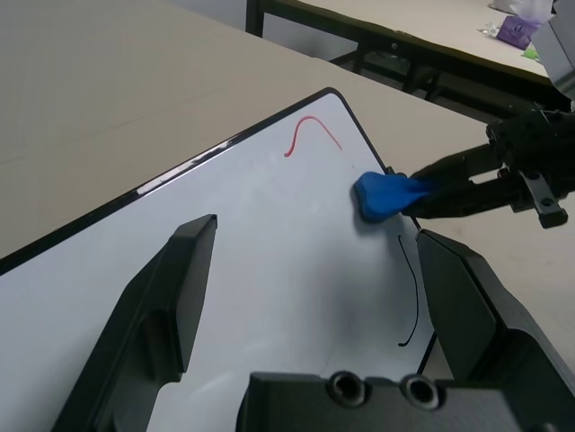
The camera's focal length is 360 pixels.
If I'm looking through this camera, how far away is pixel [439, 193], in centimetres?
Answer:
Looking through the camera, pixel [439, 193] is about 25.8 cm away.
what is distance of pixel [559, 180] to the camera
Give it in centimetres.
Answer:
The range from the camera to pixel [559, 180] is 22.1 cm.
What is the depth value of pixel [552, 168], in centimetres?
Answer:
From where the picture was taken, pixel [552, 168] is about 21.9 cm away.
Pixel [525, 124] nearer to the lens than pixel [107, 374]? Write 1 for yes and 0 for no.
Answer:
0
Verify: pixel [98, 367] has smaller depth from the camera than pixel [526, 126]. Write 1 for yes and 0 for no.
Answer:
1
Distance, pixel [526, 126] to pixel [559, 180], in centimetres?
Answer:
Between pixel [526, 126] and pixel [559, 180], the distance is 4.0 cm.
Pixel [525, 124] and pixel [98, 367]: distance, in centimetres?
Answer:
The straight-line distance between pixel [525, 124] and pixel [98, 367] is 26.6 cm.
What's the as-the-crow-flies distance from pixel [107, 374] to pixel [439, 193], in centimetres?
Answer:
The real-world distance between pixel [107, 374] and pixel [439, 193] is approximately 24.6 cm.
